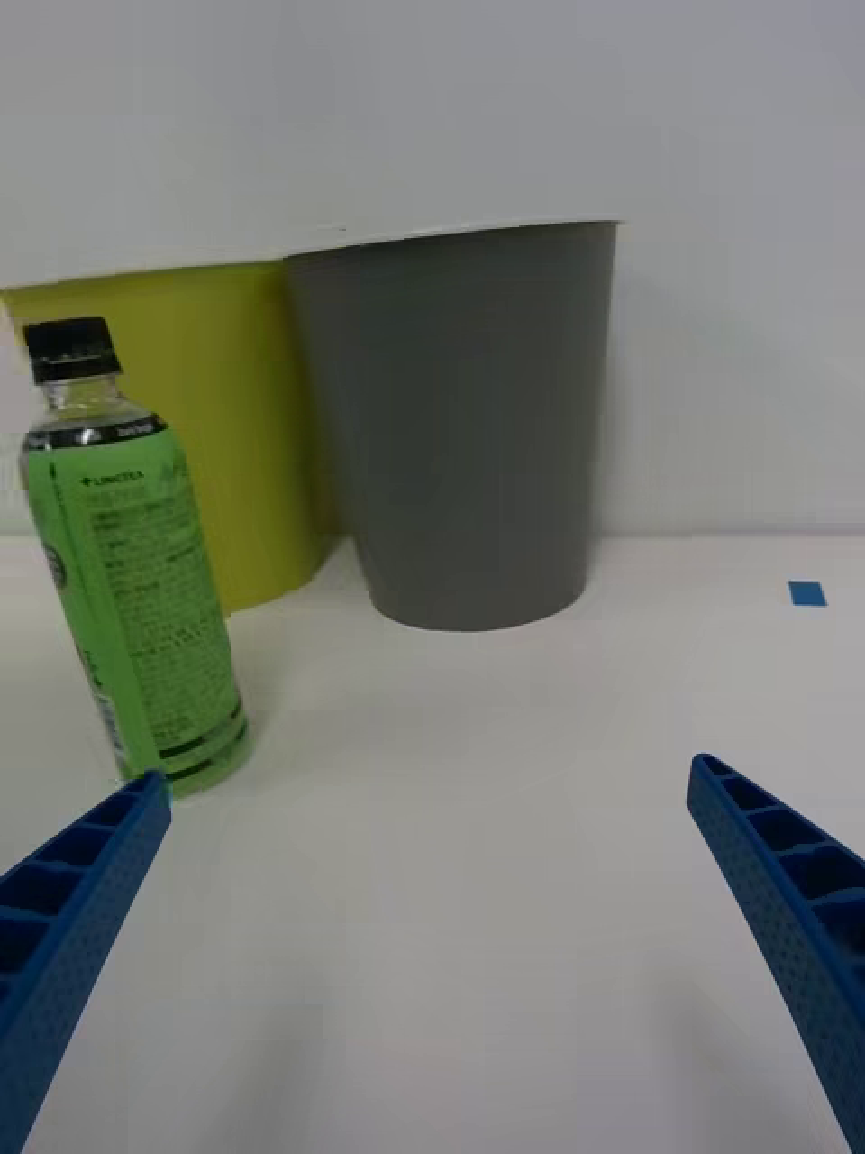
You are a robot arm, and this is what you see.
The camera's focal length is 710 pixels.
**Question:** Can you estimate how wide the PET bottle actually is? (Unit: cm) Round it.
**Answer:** 6

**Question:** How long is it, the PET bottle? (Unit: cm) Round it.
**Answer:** 20

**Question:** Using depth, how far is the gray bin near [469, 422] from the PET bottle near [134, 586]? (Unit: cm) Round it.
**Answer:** 19

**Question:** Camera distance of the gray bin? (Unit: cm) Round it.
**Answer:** 38

